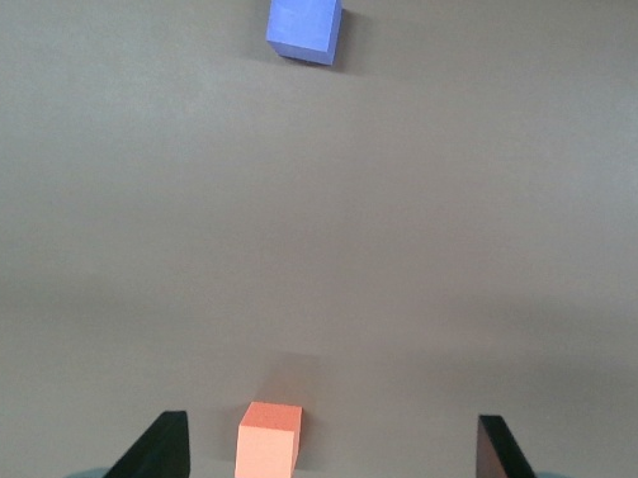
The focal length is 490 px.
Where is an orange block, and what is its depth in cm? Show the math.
Location: (269, 426)
Edge pixels: (237, 439), (298, 445)
Apparent size = sqrt((298 - 237)^2 + (445 - 439)^2) = 61 px
Physical size: about 6.5 cm
Depth = focal length * physical size / apparent size = 490 * 6.5 / 61 = 52.2 cm
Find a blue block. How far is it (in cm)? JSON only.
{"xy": [306, 8], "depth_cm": 45.7}
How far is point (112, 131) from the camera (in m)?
0.529
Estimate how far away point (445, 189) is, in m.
0.539
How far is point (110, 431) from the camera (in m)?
0.584
